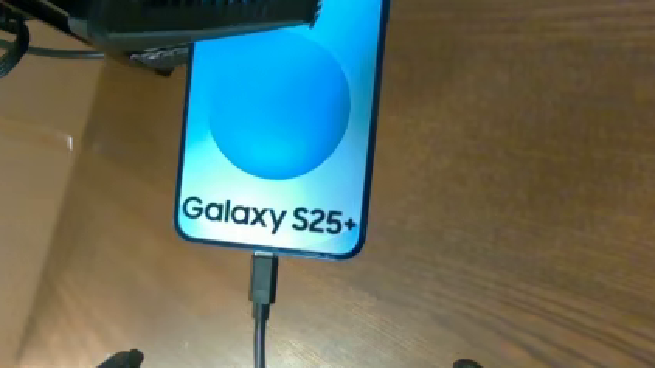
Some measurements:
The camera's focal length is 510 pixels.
the spot at pixel column 211, row 339 distance from viewpoint = 17.1 inches.
Euclidean the spot at pixel column 589, row 312–the spot at pixel column 336, row 211 = 5.5 inches.
the spot at pixel column 336, row 211 camera depth = 7.3 inches.
